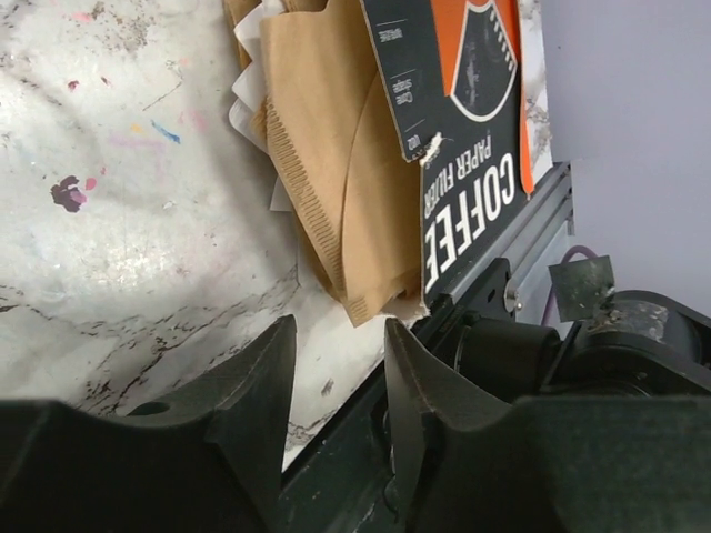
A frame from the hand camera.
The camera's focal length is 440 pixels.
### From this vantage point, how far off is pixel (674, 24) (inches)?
15.5

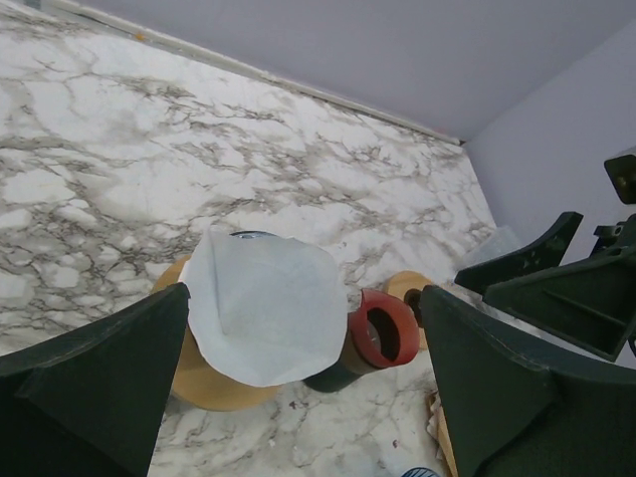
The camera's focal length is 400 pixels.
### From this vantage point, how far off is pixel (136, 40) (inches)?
21.6

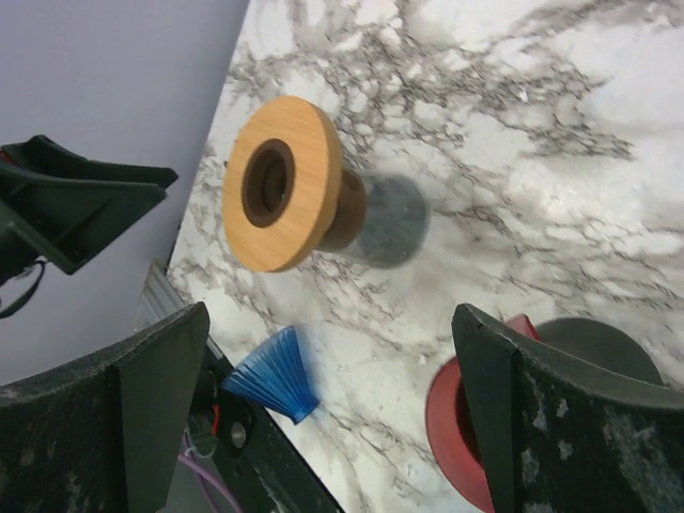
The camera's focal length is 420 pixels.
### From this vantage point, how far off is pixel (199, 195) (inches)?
25.7

